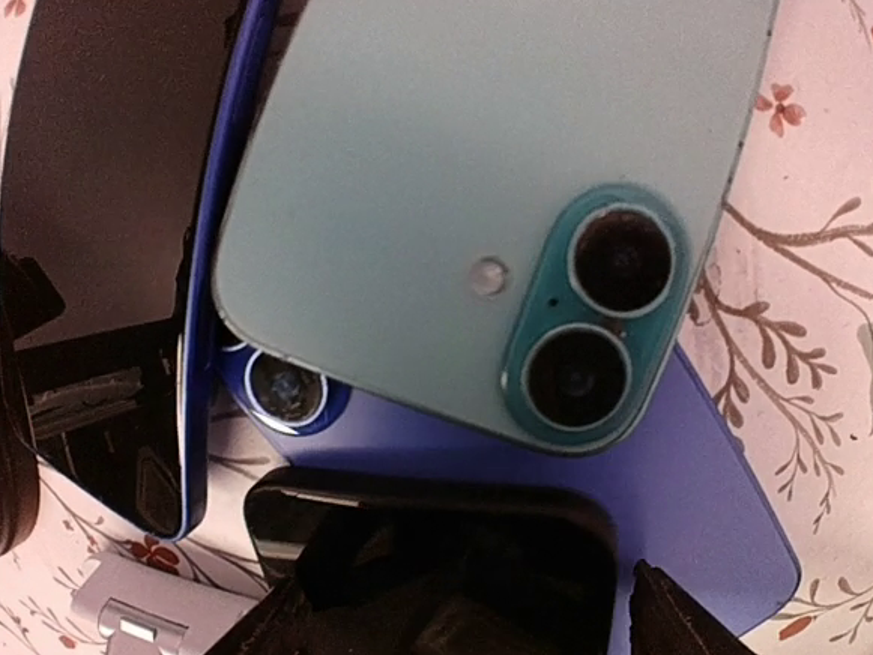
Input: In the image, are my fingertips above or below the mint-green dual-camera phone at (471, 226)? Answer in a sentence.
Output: The fingertips appear below the mint-green dual-camera phone at (471, 226) in the image.
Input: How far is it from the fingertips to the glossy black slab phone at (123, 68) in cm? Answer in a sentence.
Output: The fingertips are 11.9 cm from the glossy black slab phone at (123, 68).
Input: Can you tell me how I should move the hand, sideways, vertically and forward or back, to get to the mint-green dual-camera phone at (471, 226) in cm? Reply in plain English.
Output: 0.1 cm to the left, 7.2 cm up and 0.7 cm forward, relative to the hand.
